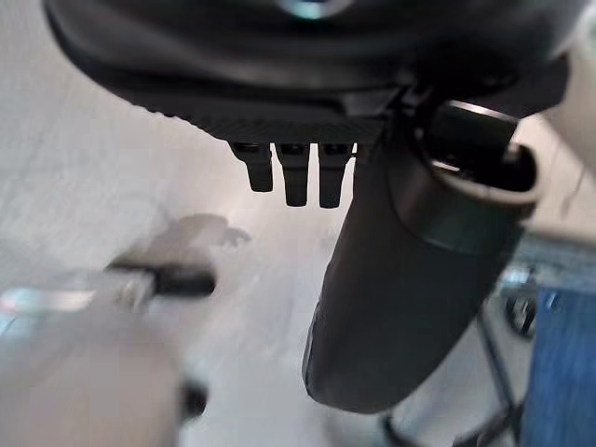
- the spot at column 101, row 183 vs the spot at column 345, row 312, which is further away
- The spot at column 101, row 183
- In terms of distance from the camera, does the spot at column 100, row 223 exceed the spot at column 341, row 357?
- Yes
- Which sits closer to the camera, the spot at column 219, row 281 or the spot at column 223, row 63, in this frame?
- The spot at column 223, row 63
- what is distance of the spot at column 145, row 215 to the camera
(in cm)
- 59.7 centimetres
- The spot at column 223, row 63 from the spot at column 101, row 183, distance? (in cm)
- 69.0 centimetres
